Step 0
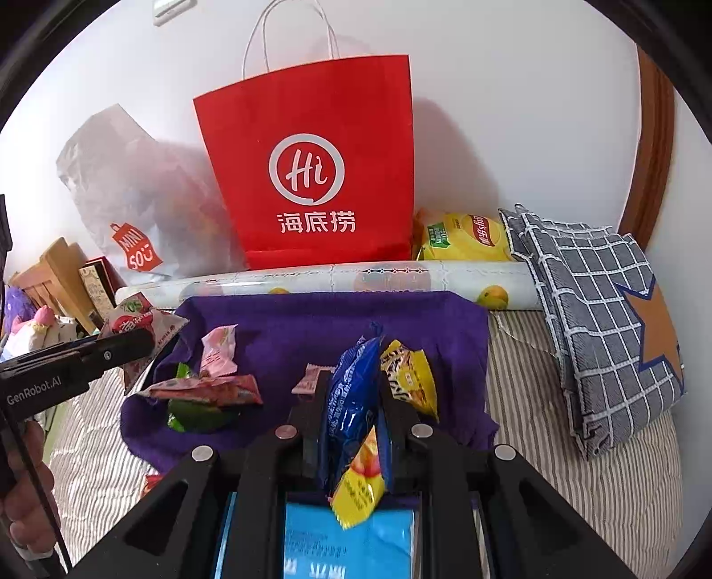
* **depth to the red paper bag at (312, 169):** 258 millimeters.
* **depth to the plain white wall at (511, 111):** 263 millimeters.
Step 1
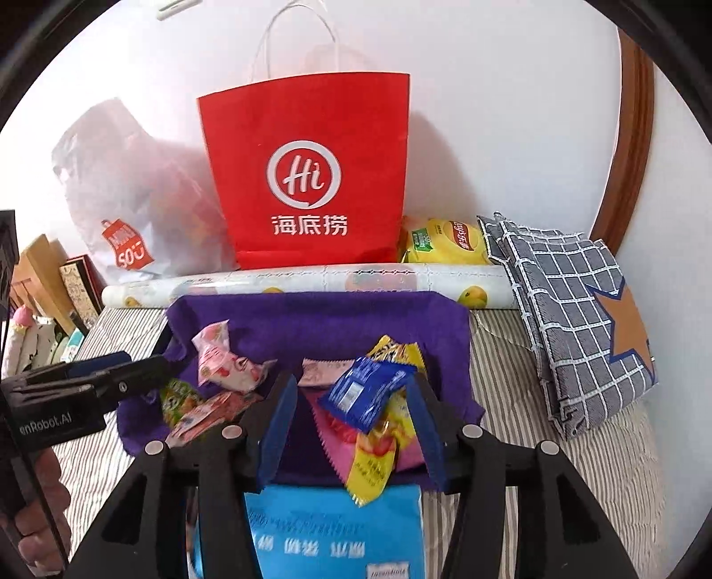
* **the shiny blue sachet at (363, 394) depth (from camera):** 189 millimeters.
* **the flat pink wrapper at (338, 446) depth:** 178 millimeters.
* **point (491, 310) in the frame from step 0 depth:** 297 millimeters.
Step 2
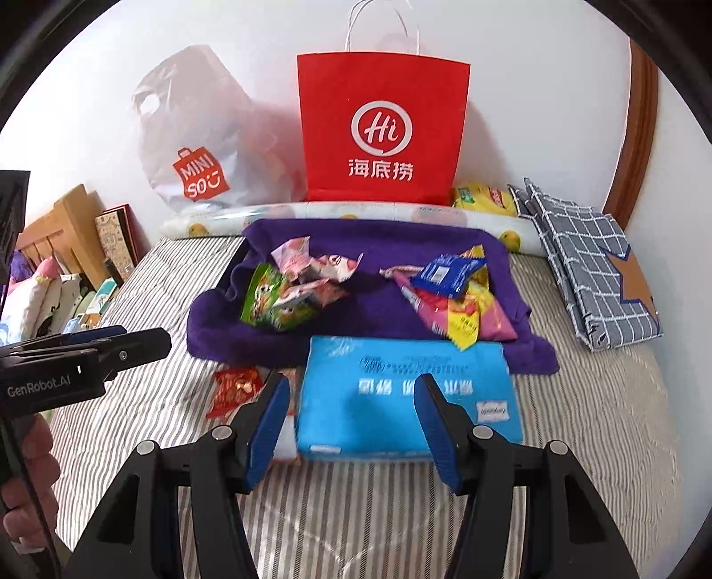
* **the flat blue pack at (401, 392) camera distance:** 170 millimeters.
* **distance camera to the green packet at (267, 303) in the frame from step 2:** 240 millimeters.
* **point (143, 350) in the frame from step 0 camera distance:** 136 millimeters.
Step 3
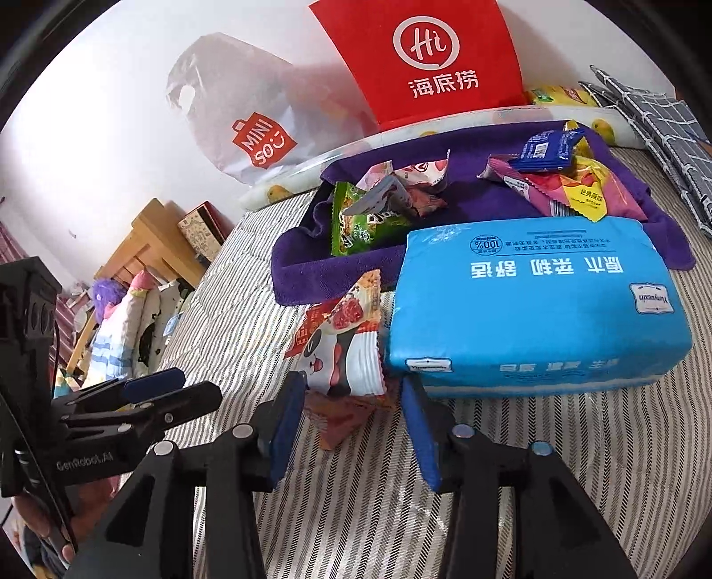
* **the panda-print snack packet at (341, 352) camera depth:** 124 millimeters.
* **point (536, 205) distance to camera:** 155 millimeters.
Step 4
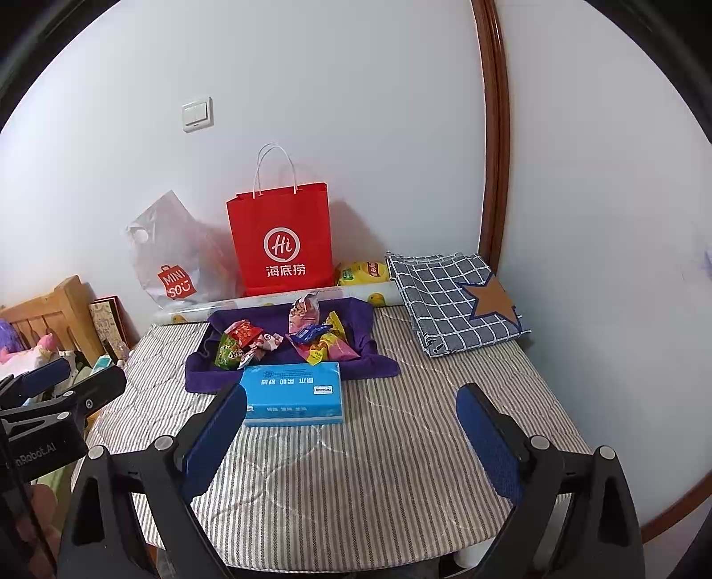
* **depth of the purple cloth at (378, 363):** 463 millimeters.
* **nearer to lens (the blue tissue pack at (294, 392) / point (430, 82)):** The blue tissue pack at (294, 392).
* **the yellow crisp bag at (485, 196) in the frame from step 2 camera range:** 417 millimeters.
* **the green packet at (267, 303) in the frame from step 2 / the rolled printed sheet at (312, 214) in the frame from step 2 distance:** 180 millimeters.
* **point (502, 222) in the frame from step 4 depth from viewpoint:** 677 millimeters.
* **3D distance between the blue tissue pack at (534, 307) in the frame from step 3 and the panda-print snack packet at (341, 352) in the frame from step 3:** 87 millimeters.
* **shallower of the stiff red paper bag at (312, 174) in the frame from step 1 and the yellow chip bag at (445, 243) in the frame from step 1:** The stiff red paper bag.
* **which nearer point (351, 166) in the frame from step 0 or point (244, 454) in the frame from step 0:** Point (244, 454) in the frame from step 0.
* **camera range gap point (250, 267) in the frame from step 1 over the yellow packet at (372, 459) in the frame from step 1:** 206 millimeters.
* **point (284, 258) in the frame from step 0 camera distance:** 352 millimeters.
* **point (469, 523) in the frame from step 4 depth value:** 237 millimeters.
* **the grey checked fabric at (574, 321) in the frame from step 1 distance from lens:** 267 millimeters.
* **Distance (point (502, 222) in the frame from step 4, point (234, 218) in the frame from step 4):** 712 millimeters.
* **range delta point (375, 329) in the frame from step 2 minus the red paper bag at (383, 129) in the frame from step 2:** -42 millimeters.
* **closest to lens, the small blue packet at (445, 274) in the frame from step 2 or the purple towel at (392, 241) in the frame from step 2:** The small blue packet.
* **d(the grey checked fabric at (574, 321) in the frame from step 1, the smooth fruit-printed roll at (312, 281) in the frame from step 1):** 341 millimeters.
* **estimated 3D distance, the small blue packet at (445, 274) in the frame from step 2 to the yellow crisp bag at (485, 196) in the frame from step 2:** 290 millimeters.
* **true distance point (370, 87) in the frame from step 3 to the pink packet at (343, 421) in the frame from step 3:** 399 millimeters.
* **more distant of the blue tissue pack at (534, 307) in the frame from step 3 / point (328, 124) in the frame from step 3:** Point (328, 124) in the frame from step 3.
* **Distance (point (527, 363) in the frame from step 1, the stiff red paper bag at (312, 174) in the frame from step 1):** 337 millimeters.
